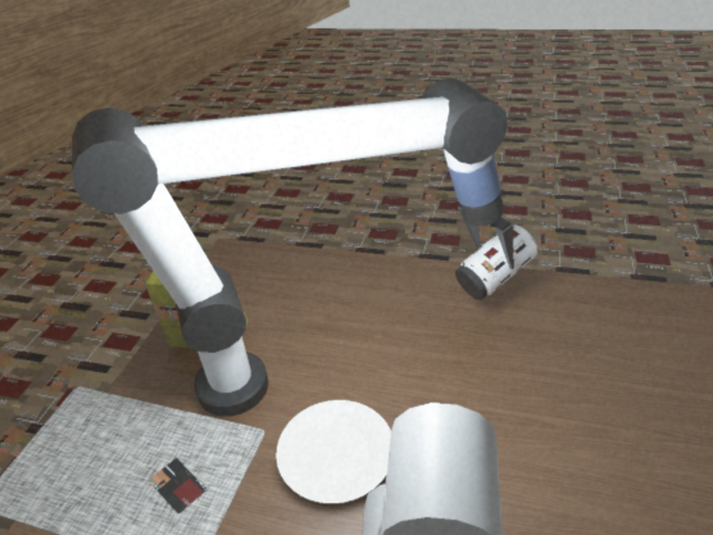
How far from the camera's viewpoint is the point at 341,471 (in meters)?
0.90

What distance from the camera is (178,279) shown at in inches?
32.51

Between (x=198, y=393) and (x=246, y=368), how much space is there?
0.09 meters

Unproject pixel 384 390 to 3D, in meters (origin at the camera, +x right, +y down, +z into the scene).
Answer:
(0.048, 0.217, 1.019)

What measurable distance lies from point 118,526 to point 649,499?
0.77 metres

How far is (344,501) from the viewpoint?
2.761 ft

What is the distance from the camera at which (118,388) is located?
106.3 cm

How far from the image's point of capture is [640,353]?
1049 millimetres

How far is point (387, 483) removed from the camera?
554 millimetres

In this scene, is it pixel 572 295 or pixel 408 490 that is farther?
pixel 572 295

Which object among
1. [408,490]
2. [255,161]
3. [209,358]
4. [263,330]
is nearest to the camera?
[408,490]

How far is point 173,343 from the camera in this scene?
1128mm

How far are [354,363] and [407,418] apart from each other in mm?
496

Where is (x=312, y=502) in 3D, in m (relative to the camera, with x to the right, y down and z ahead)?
(-0.066, 0.351, 0.864)

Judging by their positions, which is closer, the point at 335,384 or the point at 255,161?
the point at 255,161

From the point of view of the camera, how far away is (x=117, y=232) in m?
2.70

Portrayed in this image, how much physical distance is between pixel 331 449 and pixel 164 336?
1.457 ft
